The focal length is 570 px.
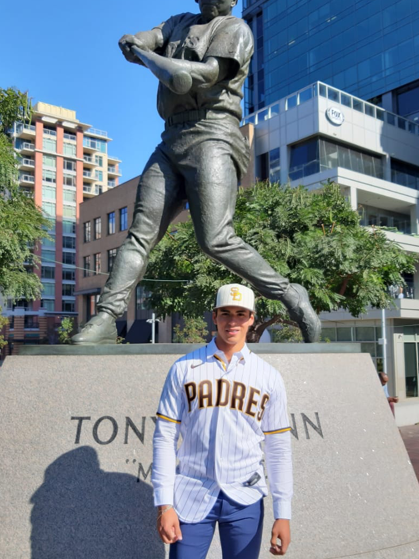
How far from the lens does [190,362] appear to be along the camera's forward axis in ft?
7.99

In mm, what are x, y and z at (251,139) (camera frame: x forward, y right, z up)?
(31912, 2333, 7714)

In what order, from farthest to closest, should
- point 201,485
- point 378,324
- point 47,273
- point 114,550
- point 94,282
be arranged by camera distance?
point 47,273 → point 94,282 → point 378,324 → point 114,550 → point 201,485

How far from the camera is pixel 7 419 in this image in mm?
3453

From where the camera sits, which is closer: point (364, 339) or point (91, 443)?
point (91, 443)

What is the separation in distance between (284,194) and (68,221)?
193ft

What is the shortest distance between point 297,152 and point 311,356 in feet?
89.4

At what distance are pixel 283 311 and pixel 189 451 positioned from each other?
1338 centimetres

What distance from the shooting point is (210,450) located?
7.72 feet

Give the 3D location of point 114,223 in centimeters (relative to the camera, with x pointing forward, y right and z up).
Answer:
(4577, -763, 449)

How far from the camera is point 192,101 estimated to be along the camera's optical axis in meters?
4.35

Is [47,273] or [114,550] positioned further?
[47,273]

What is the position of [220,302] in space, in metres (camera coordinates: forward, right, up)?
(2.47, 0.05, -0.10)

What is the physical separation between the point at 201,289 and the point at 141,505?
1427cm

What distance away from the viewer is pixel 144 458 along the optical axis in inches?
127

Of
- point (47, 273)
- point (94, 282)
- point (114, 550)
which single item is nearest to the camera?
point (114, 550)

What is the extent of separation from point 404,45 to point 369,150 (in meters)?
12.7

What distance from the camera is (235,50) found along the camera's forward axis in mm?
4171

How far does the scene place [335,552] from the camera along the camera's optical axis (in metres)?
3.21

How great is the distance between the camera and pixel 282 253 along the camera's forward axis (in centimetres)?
1682

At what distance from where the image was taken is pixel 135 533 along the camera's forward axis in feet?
9.89

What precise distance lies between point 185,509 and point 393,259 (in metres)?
16.8

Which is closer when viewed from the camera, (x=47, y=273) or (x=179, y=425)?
(x=179, y=425)
